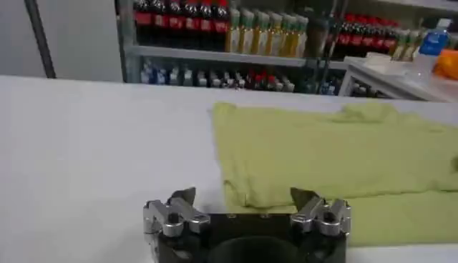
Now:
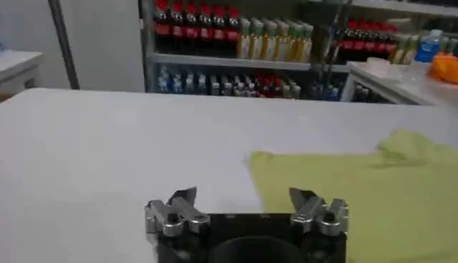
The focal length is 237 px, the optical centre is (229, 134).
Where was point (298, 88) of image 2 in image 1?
[292, 85]
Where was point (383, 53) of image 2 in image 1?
[383, 50]
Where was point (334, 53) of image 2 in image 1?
[330, 48]
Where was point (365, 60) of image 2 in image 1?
[364, 55]
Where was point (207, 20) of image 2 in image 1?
[193, 9]
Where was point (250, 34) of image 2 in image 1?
[240, 26]
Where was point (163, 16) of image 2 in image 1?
[144, 4]
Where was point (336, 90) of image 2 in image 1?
[333, 88]
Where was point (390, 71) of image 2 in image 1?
[392, 67]
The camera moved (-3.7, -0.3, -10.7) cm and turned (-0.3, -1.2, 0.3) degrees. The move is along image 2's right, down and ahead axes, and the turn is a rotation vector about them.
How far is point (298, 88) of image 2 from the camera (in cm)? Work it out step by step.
Same point in image 1: (292, 85)
Lens distortion: small
With the camera's turn undone = (292, 85) rotated by (0.3, 1.2, -0.3) degrees = (297, 83)
Disparity in y = 83 − 88 = -5 px, too small to triangulate
Depth ≈ 142.4 cm
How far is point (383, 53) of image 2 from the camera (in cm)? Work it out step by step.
Same point in image 1: (383, 50)
Lens distortion: small
With the camera's turn undone = (383, 50) rotated by (0.3, 1.2, -0.3) degrees = (390, 47)
Disparity in x = 390 − 383 = 7 px, too small to triangulate
Depth ≈ 142.6 cm
